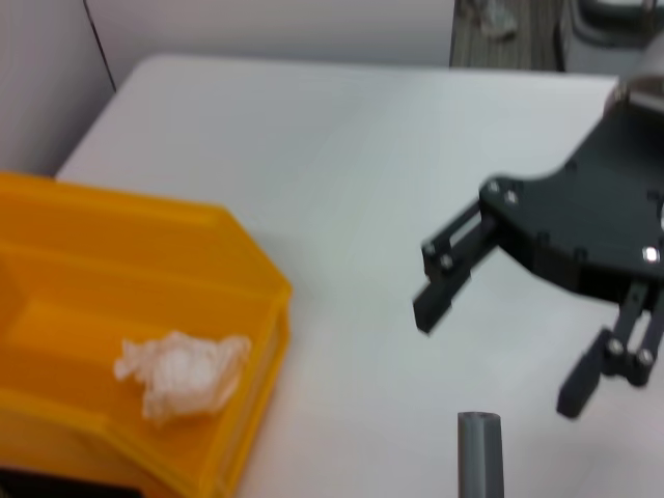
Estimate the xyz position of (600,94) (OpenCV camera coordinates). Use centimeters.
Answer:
(24.5, -14.0, 56.8)

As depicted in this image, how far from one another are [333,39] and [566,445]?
505 millimetres

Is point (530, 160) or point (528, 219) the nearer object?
point (528, 219)

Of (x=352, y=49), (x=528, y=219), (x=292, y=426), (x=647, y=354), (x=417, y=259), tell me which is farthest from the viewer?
(x=352, y=49)

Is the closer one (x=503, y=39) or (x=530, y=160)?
(x=530, y=160)

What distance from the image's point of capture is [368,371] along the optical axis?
0.404m

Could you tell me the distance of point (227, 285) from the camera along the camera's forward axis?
1.307 ft

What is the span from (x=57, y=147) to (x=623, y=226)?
1.956ft

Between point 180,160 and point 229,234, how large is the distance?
0.686ft

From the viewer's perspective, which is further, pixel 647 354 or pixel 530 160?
pixel 530 160

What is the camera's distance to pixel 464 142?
1.775 feet

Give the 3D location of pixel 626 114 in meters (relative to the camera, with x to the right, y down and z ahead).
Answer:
(0.123, -0.056, 0.259)

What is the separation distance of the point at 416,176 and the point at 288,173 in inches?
4.18

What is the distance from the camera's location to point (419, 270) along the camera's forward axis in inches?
17.88

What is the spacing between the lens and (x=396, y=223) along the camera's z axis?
48.6cm

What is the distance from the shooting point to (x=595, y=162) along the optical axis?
0.244 metres

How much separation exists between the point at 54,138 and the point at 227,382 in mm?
418

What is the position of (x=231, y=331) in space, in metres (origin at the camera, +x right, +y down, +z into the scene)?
(-0.061, 0.053, 0.415)

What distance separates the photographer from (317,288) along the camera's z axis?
449 millimetres

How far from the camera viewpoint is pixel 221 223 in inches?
14.22

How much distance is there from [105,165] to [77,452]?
0.322 m

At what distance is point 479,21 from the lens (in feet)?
6.651

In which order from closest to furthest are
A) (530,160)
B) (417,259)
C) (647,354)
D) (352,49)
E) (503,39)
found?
(647,354), (417,259), (530,160), (352,49), (503,39)
